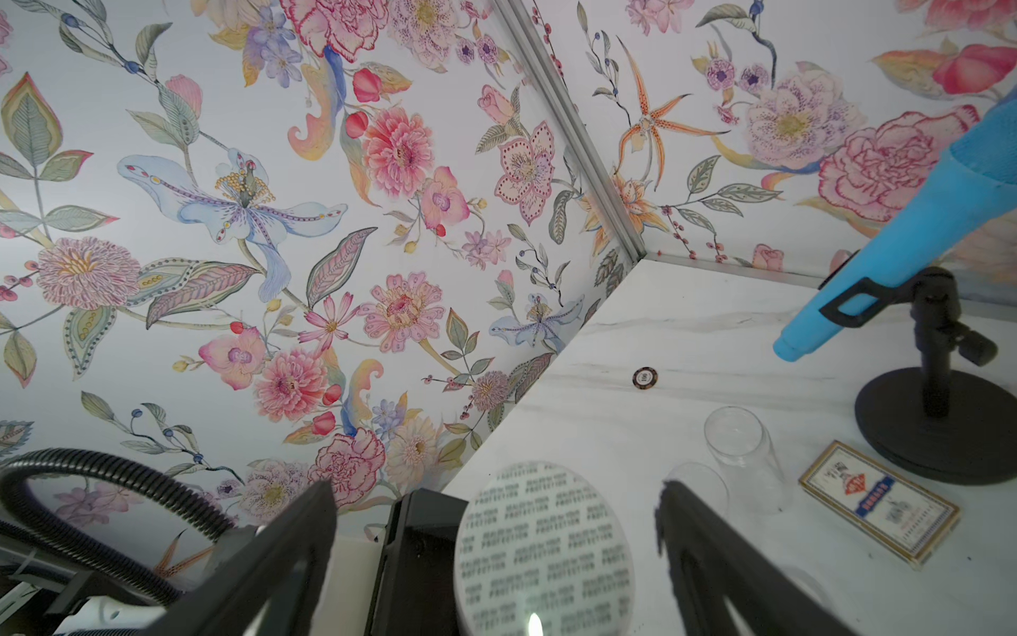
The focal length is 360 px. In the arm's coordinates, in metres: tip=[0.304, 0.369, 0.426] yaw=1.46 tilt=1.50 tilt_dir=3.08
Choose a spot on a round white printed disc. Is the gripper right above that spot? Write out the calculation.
Round white printed disc: pixel (545, 550)
Where the gripper would land: (551, 553)
Offset right in the image ≈ -0.001 m
Offset up in the image ≈ 0.002 m
Image right, in the arm's axes = (cos(yaw), sin(yaw)) = (cos(1.46), sin(1.46)) = (0.111, 0.994)
Image up, in the arm's axes = (-sin(yaw), cos(yaw)) = (-0.994, 0.111)
Move = offset right × image right + offset up × image up = -0.001 × (0.111, 0.994) + 0.002 × (-0.994, 0.111) = (-0.002, -0.001) m
New position = tip + move = (0.304, 0.369) + (-0.002, -0.001) = (0.302, 0.368) m
Distance to move = √((-0.002)² + (-0.001)²) = 0.002 m
Lined up (within 0.02 m)? 0.002 < 0.02, so yes
